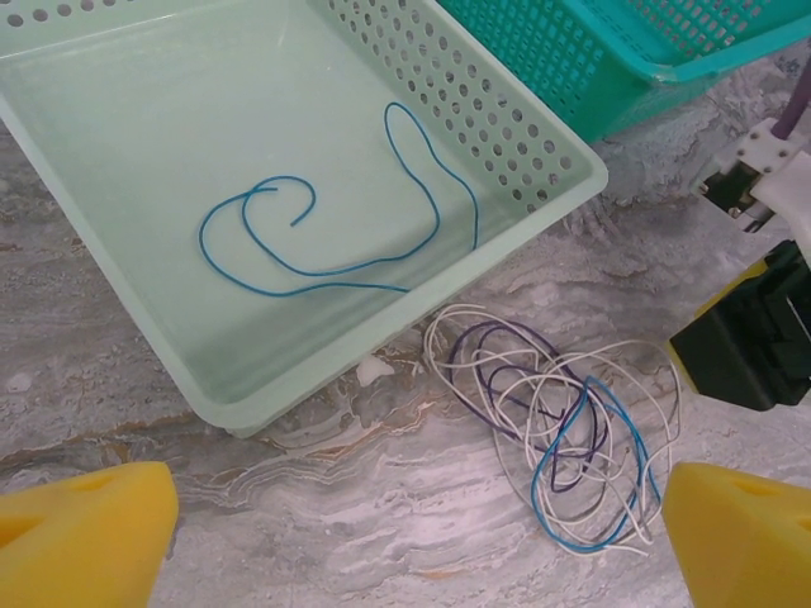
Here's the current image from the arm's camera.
To centre the teal basket near 610,63 by trimming the frame, which side should I trim, right or left? Return JSON.
Answer:
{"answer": "left"}
Which border of the frame, right or left, lies furthest from the teal basket near 610,63? Return JSON.
Answer:
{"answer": "left"}
